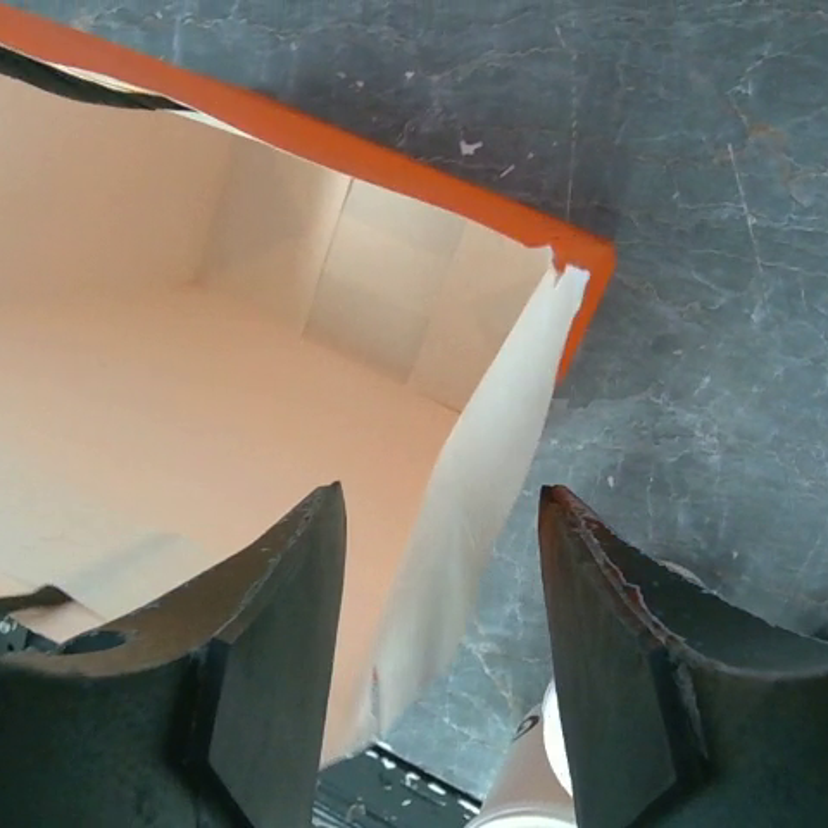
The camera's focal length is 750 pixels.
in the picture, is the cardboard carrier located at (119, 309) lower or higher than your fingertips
higher
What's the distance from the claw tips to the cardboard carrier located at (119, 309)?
10.3 inches
